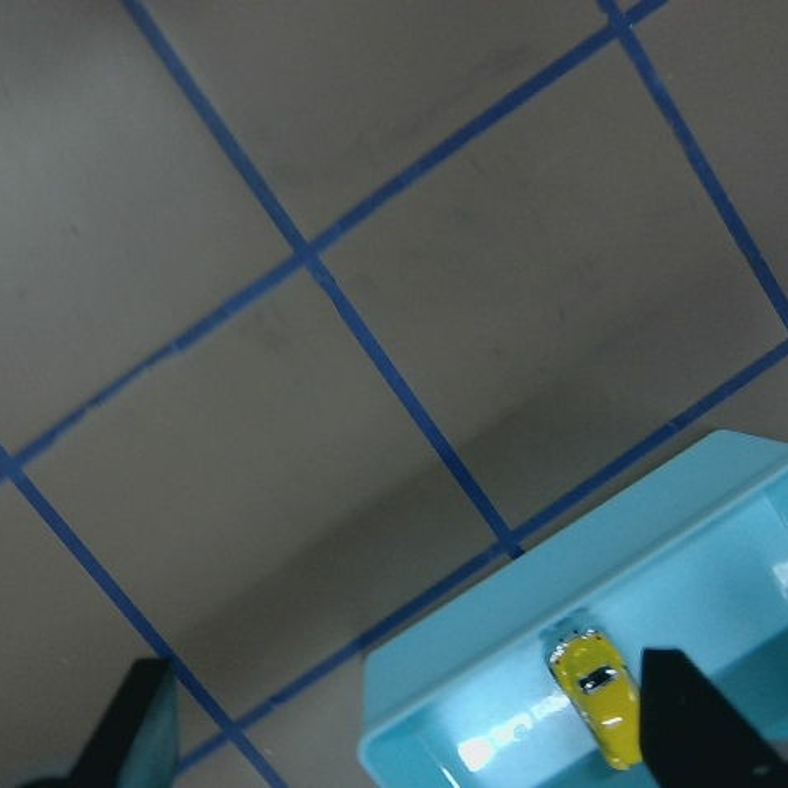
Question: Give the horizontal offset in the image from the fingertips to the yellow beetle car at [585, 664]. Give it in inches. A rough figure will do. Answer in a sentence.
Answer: The lateral move that lines the hand up with the yellow beetle car at [585, 664] is 6 inches right.

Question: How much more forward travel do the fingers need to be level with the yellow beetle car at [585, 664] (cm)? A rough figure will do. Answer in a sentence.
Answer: Along the tool axis, the yellow beetle car at [585, 664] sits beyond the tool tip by 34 centimeters.

